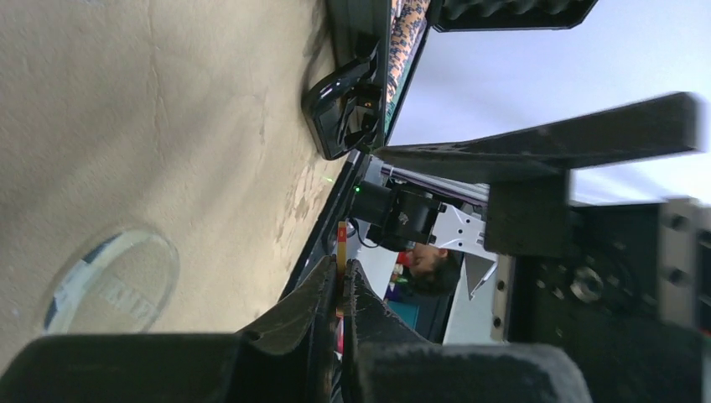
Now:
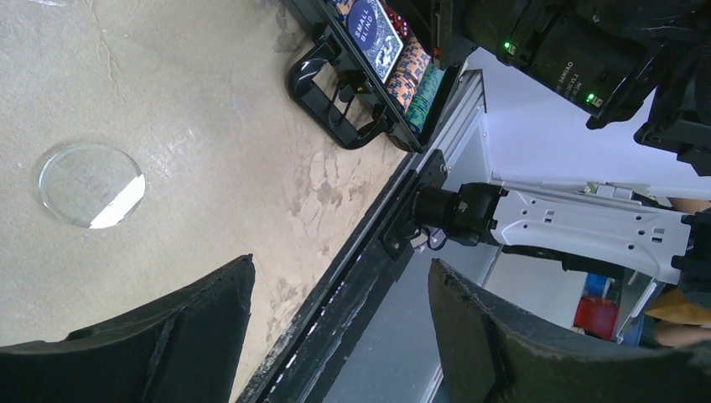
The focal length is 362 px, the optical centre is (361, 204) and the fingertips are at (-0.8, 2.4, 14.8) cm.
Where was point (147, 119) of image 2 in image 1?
[182, 177]
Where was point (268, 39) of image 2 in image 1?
[301, 40]
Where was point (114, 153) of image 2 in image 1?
[146, 241]
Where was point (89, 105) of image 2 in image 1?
[123, 176]
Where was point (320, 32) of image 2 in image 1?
[366, 48]
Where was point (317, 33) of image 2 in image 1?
[359, 44]
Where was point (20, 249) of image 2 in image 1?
out of view
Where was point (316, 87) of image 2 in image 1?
[336, 105]
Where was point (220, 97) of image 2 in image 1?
[252, 125]
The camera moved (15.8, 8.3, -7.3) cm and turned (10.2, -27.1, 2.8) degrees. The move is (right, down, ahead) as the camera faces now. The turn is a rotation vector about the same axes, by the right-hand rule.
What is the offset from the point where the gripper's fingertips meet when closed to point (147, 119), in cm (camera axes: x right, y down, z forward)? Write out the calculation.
Match in image 1: (182, 177)
Lens distortion: small
Corrected for the turn = (182, 177) rotated by (-10.2, 27.1, -2.8) degrees = (367, 246)
Shift in x = 367 - 147 = 220 px
Pixels from centre = 367 - 361 = 6 px
Depth = (focal length * move right - pixels from centre * move ahead) / shift = (362 * 15.8 - 6 * (-7.3)) / 220 = (5719.6 - (-43.8)) / 220 = 5763.4 / 220 = 26.2 cm
Right of the camera ~ -15.7 cm
Down from the camera ~ -6.2 cm
Offset = (right, down, depth) - fingertips = (-15.7, -6.2, 26.2) - (-0.8, 2.4, 14.8) = (-14.9, -8.6, 11.4) cm
Between the fingers? no
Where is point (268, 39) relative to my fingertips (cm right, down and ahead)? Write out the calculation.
Match in image 1: (301, 40)
Lens distortion: small
Corrected for the turn = (301, 40) rotated by (-10.2, 27.1, -2.8) degrees = (469, 109)
Shift in x = 469 - 268 = 201 px
Pixels from centre = 469 - 361 = 108 px
Depth = (focal length * move right - pixels from centre * move ahead) / shift = (362 * 15.8 - 108 * (-7.3)) / 201 = (5719.6 - (-788.4)) / 201 = 6508 / 201 = 32.4 cm
Right of the camera ~ -8.4 cm
Down from the camera ~ -15.0 cm
Offset = (right, down, depth) - fingertips = (-8.4, -15.0, 32.4) - (-0.8, 2.4, 14.8) = (-7.6, -17.4, 17.6) cm
Between the fingers? no
